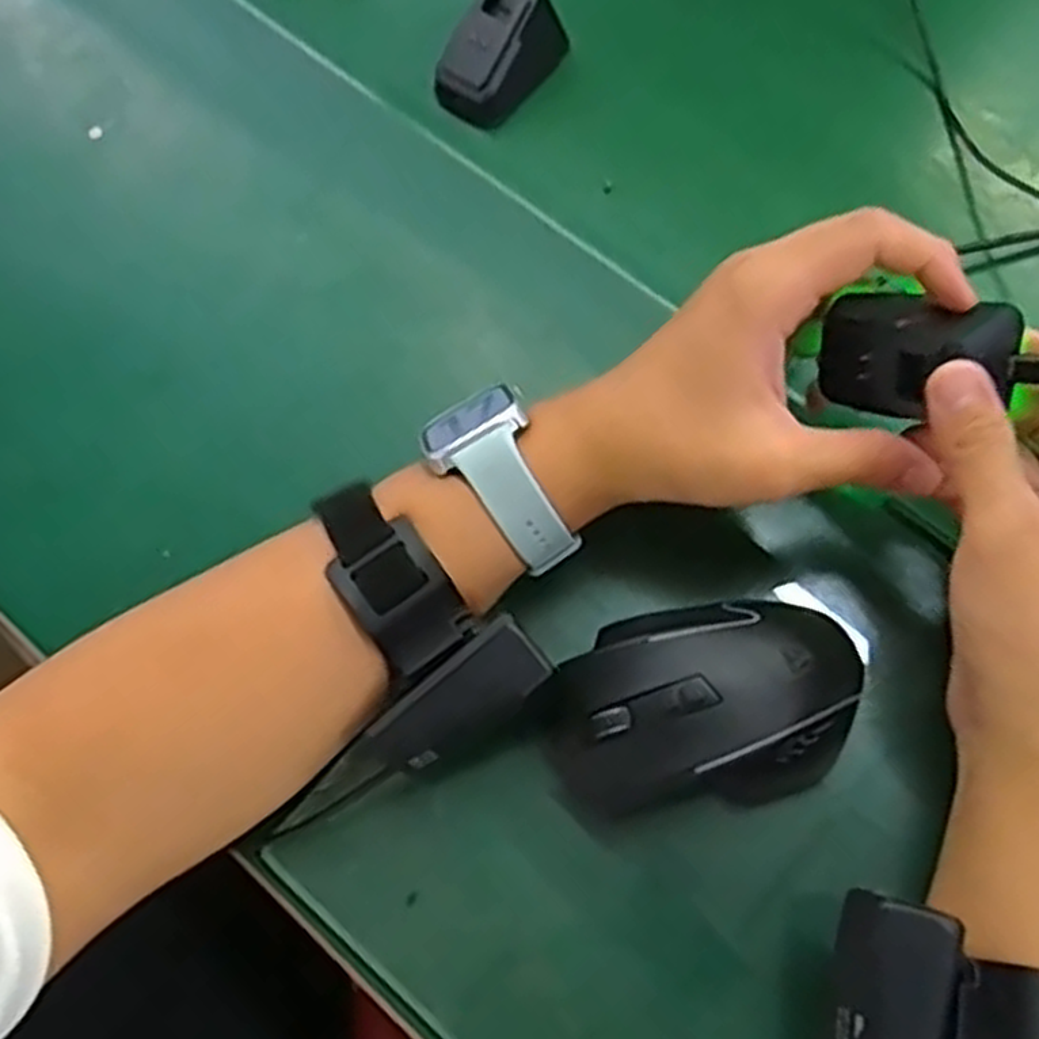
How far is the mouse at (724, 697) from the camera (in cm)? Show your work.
Opposite edges: (543, 724), (863, 691)
Actual size ≈ 11.9 cm
Size in the image = √((863 - 543)² + (724 - 691)²) = 322 px
Focal length ≈ 1010 px
Depth = focal length · actual size / size in the image = 1010 · 11.9 / 322 = 37.3 cm
